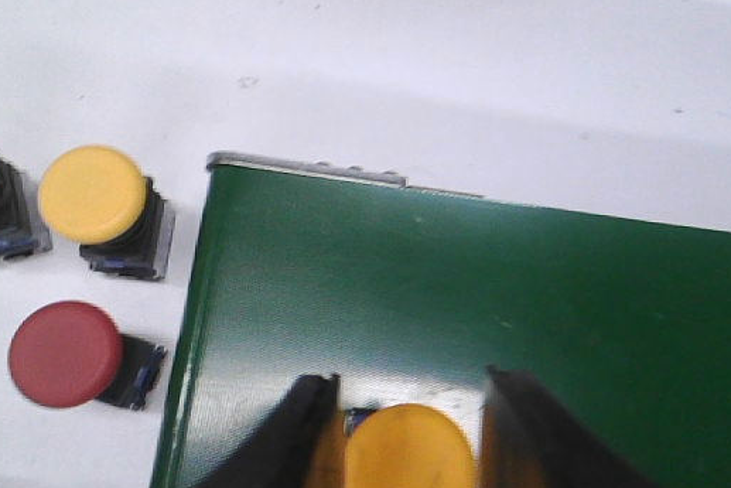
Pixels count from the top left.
In the camera's view, which way would the yellow button @ 407,456 need to slide to line up with the red button @ 65,347: right or left?
Left
Suppose the frame gets spun around a half turn. Would the yellow button @ 407,456 then be to the left or right of the yellow cap @ 94,187?
Left
Which of the yellow cap @ 94,187 or the red button @ 65,347 has the larger y coordinate if y increases upward in the image?
The yellow cap
Where would you grab the red button @ 65,347, its left or right side, to pull it in toward the middle of the image?
Right
Suppose we store range-from-camera for the yellow cap @ 94,187 and the yellow button @ 407,456. Which gets the minimum of the two ranges, the yellow cap @ 94,187 or the yellow button @ 407,456?
The yellow button
